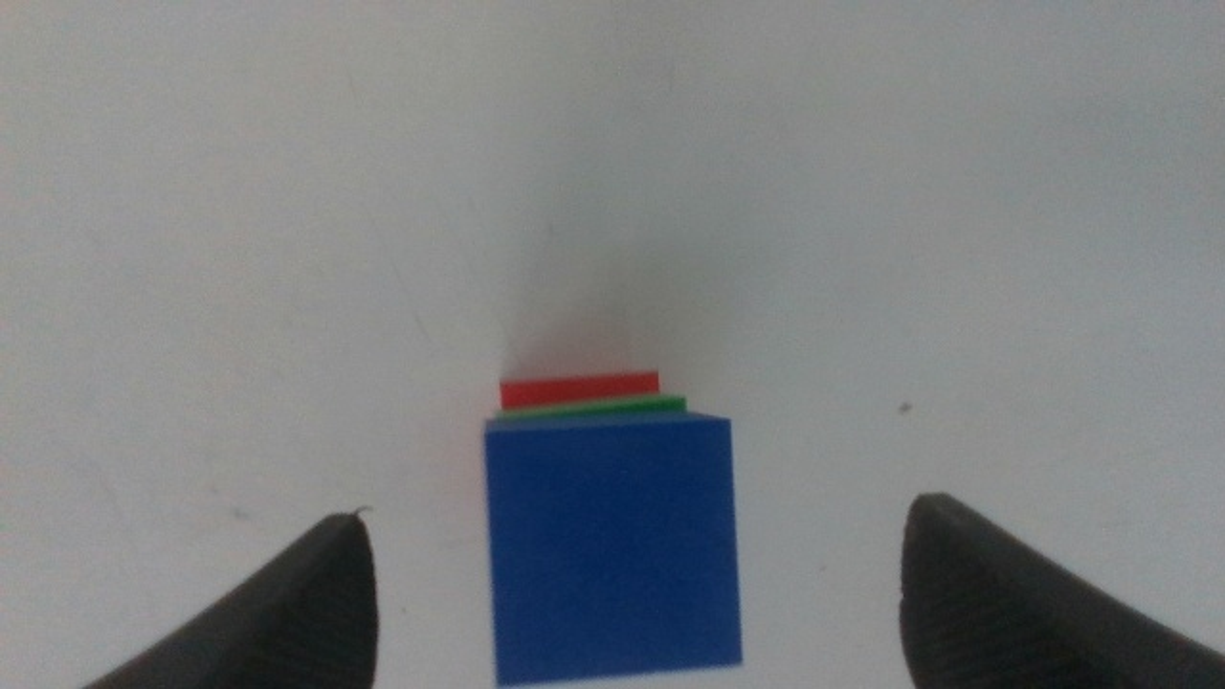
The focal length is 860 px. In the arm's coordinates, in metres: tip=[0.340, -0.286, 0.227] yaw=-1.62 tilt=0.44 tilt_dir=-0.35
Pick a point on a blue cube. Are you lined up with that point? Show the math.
Blue cube: at (613, 546)
Going straight down, the gripper lands at: (600, 497)
Offset right in the image ≈ 0.002 m
Offset up in the image ≈ -0.010 m
Image right, in the arm's axes = (cos(yaw), sin(yaw)) = (cos(-1.62), sin(-1.62)) = (-0.049, -0.999)
Image up, in the arm's axes = (-sin(yaw), cos(yaw)) = (0.999, -0.049)
Move = offset right × image right + offset up × image up = 0.002 × (-0.049, -0.999) + (-0.010) × (0.999, -0.049) = (-0.010, -0.002) m
Target = tip + move = (0.340, -0.286) + (-0.010, -0.002) = (0.330, -0.288) m
Distance to move = √((-0.010)² + (-0.002)²) = 0.010 m
Lined up (within 0.02 m)? 0.010 < 0.02, so yes
